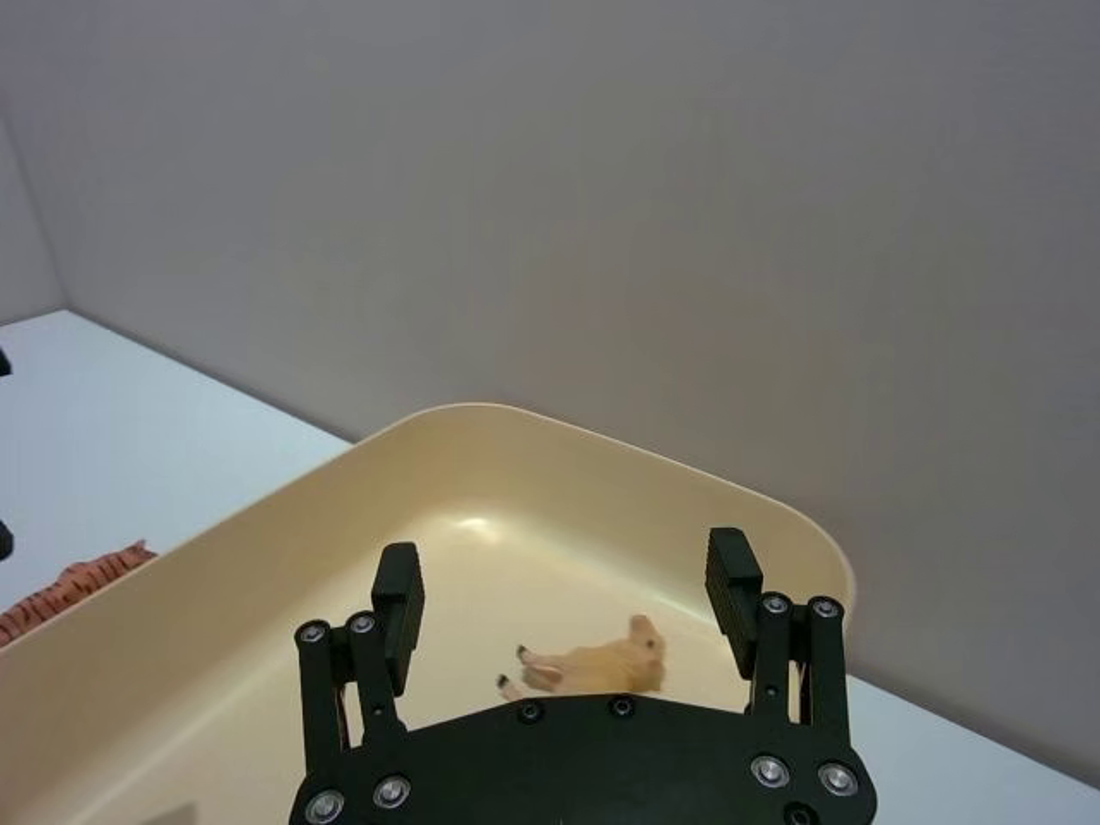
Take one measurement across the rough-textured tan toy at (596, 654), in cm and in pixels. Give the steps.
Actual size ≈ 7.3 cm
Edges: (518, 657), (664, 652)
Apparent size = √((664 − 518)² + (657 − 652)²) = 146 px
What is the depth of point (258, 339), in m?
0.523
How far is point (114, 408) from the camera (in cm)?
53.5
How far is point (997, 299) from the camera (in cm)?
23.6
